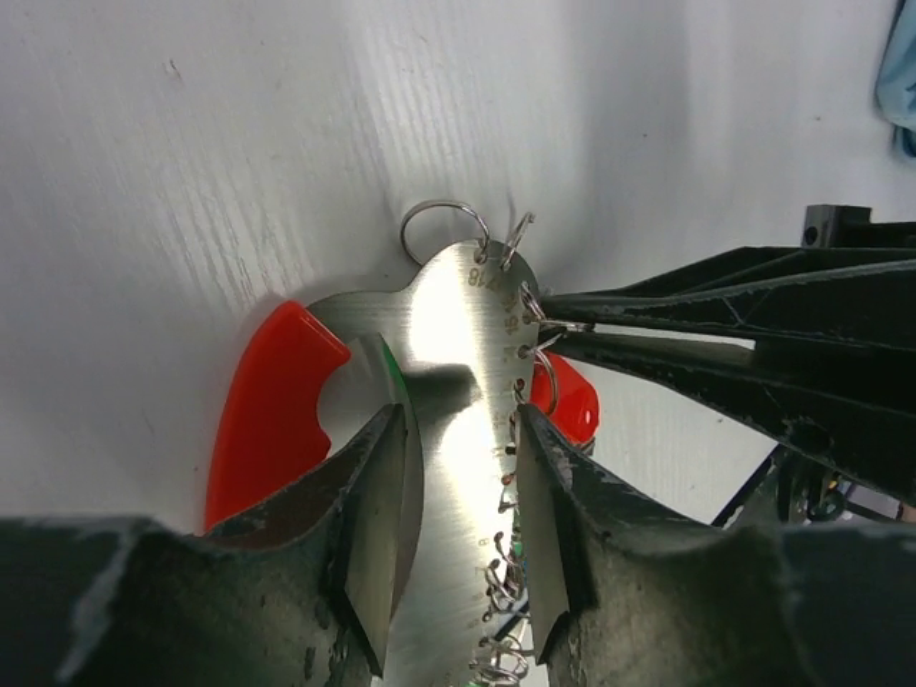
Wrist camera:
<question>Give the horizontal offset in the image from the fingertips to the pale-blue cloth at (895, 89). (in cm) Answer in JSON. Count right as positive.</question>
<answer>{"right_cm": 25.6}</answer>
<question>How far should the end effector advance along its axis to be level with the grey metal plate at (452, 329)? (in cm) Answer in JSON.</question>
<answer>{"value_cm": 1.9}</answer>
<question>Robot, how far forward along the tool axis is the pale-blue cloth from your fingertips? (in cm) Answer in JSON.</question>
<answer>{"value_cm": 24.0}</answer>
